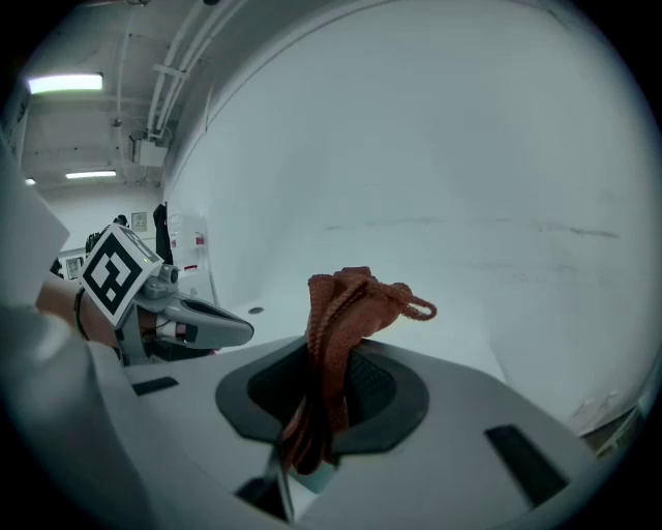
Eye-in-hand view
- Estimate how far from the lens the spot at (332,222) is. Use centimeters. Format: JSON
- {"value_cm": 49.2}
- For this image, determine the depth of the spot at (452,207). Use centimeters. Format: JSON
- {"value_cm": 31.7}
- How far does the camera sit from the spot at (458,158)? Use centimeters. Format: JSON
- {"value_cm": 28.4}
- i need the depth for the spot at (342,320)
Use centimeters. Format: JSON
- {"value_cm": 9.3}
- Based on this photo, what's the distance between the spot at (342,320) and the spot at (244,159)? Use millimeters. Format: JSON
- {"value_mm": 956}
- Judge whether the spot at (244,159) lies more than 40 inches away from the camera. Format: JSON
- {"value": false}
